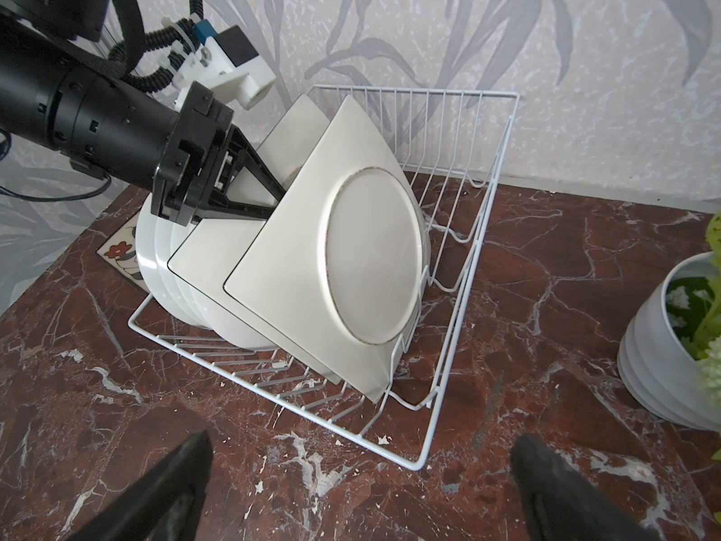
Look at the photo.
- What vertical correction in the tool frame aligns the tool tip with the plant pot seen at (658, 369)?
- down 9.2 centimetres
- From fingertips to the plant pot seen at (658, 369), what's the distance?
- 29.7 centimetres
